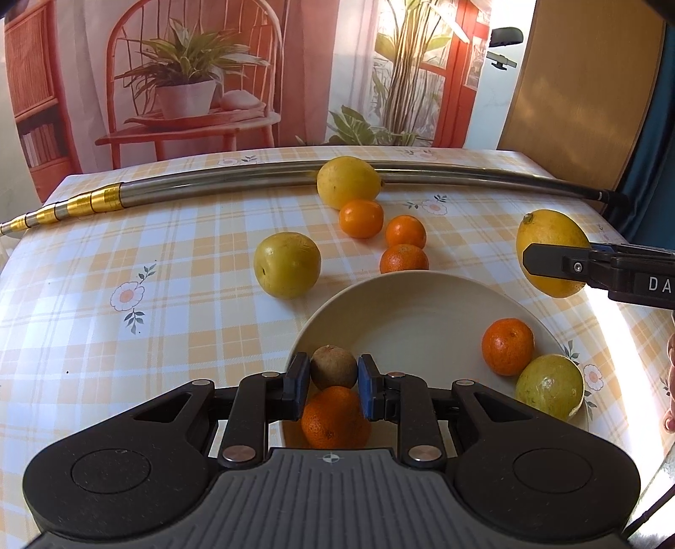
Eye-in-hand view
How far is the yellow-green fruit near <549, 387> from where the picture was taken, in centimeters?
14.4 cm

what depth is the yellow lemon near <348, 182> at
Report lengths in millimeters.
277 mm

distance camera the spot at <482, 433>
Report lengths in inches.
2.5 in

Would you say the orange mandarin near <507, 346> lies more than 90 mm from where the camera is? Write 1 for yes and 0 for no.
1

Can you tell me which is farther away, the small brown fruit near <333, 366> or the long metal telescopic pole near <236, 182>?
the long metal telescopic pole

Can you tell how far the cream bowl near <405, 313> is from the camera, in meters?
0.215 m

